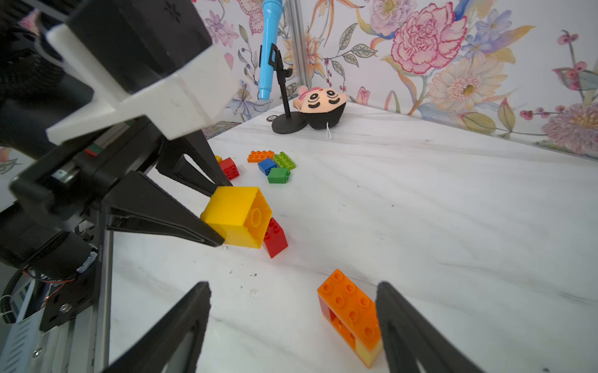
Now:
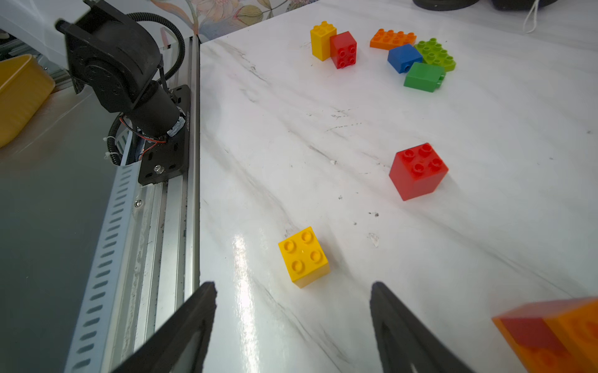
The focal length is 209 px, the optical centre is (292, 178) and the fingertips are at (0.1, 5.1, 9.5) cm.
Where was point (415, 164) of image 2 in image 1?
[264, 232]
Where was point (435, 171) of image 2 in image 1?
[276, 233]
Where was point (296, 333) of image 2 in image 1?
out of view
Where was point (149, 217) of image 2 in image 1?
[50, 362]
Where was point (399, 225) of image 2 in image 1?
[270, 276]
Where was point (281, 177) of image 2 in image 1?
[186, 273]
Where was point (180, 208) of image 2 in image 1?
[89, 339]
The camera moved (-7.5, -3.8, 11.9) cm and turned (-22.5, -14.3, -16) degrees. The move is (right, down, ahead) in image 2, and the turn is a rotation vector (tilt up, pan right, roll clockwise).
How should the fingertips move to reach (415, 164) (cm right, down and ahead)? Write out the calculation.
Match in image 1: (264, 232)
Lens distortion: small
Without the rotation = (264, 232) rotated by (22.5, 14.3, 16) degrees = (314, 147)
Disparity in x = 314 - 415 = -101 px
Pixels from centre = 314 - 292 = 22 px
Depth = (focal length * move right - pixels from centre * move ahead) / disparity = (209 * (-7.5) - 22 * 11.9) / (-101) = (-1567.5 - 261.8) / (-101) = -1829.3 / (-101) = 18.1 cm
Right of the camera = (x - centre x) * depth / focal length = (415 - 292) * 18.1 / 209 = 10.7 cm
Down from the camera = (y - centre y) * depth / focal length = (164 - 178) * 18.1 / 209 = -1.2 cm
Offset = (right, down, depth) - fingertips = (10.7, -1.2, 18.1) - (0.1, 5.1, 9.5) = (10.6, -6.3, 8.6) cm
Between the fingers? no
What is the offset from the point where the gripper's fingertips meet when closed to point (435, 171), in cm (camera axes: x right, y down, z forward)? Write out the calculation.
Match in image 1: (276, 233)
Lens distortion: small
Without the rotation = (276, 233) rotated by (22.5, 14.3, 16) degrees = (325, 151)
Disparity in x = 325 - 435 = -110 px
Pixels from centre = 325 - 292 = 33 px
Depth = (focal length * move right - pixels from centre * move ahead) / disparity = (209 * (-7.5) - 33 * 11.9) / (-110) = (-1567.5 - 392.7) / (-110) = -1960.2 / (-110) = 17.8 cm
Right of the camera = (x - centre x) * depth / focal length = (435 - 292) * 17.8 / 209 = 12.2 cm
Down from the camera = (y - centre y) * depth / focal length = (171 - 178) * 17.8 / 209 = -0.6 cm
Offset = (right, down, depth) - fingertips = (12.2, -0.6, 17.8) - (0.1, 5.1, 9.5) = (12.1, -5.7, 8.3) cm
Between the fingers? no
